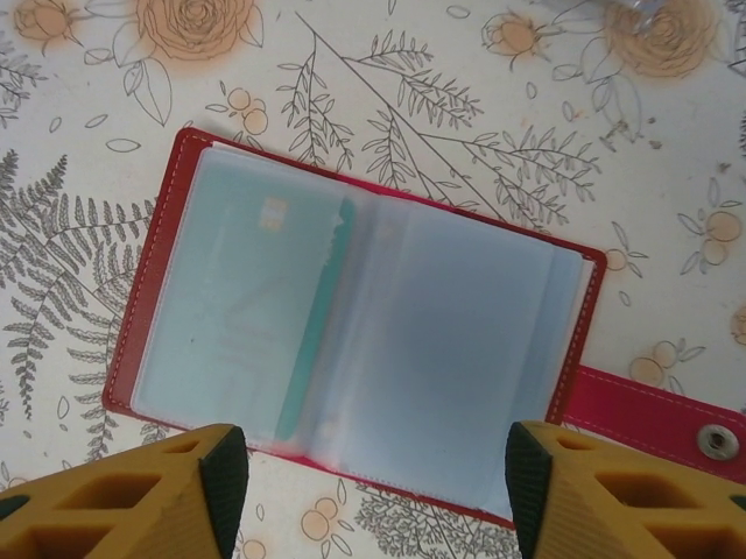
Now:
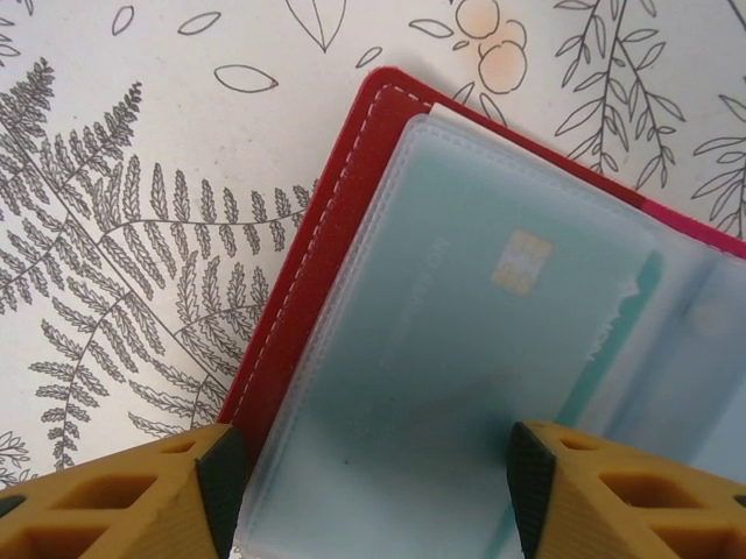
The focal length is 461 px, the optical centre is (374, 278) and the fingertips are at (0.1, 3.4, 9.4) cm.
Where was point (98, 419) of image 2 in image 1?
[48, 356]
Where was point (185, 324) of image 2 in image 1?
[99, 285]
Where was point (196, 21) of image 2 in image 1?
[94, 120]
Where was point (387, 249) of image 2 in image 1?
[198, 217]
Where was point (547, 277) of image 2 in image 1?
[288, 220]
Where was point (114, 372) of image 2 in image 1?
[57, 323]
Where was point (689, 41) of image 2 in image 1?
[346, 97]
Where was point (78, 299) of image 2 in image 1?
[34, 281]
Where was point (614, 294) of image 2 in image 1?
[329, 224]
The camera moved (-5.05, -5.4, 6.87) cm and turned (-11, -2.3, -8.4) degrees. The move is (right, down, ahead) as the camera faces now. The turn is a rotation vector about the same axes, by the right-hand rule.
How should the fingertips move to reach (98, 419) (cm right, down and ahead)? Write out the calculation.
In image 1: (48, 356)
Lens distortion: small
Corrected for the turn = (48, 356) rotated by (11, 2.3, 8.4) degrees = (75, 221)
Parallax in y = 221 - 419 = -198 px
Pixels from centre = 221 - 278 = -57 px
Depth = (focal length * move down - pixels from centre * move ahead) / parallax = (461 * (-5.4) - (-57) * 6.87) / (-198) = (-2489.4 - (-391.59)) / (-198) = -2097.81 / (-198) = 10.6 cm
Right of the camera = (x - centre x) * depth / focal length = (98 - 374) * 10.6 / 461 = -6.3 cm
Down from the camera = (y - centre y) * depth / focal length = (419 - 278) * 10.6 / 461 = 3.2 cm
Offset = (right, down, depth) - fingertips = (-6.3, 3.2, 10.6) - (0.1, 3.4, 9.4) = (-6.4, -0.2, 1.2) cm
Would the fingertips close on that exact spot? no
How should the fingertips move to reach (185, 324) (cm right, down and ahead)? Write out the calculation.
In image 1: (99, 285)
Lens distortion: small
Corrected for the turn = (99, 285) rotated by (11, 2.3, 8.4) degrees = (126, 157)
Parallax in y = 157 - 324 = -167 px
Pixels from centre = 157 - 278 = -121 px
Depth = (focal length * move down - pixels from centre * move ahead) / parallax = (461 * (-5.4) - (-121) * 6.87) / (-167) = (-2489.4 - (-831.27)) / (-167) = -1658.13 / (-167) = 9.9 cm
Right of the camera = (x - centre x) * depth / focal length = (185 - 374) * 9.9 / 461 = -4.1 cm
Down from the camera = (y - centre y) * depth / focal length = (324 - 278) * 9.9 / 461 = 1.0 cm
Offset = (right, down, depth) - fingertips = (-4.1, 1.0, 9.9) - (0.1, 3.4, 9.4) = (-4.2, -2.4, 0.5) cm
Would the fingertips close on that exact spot? no
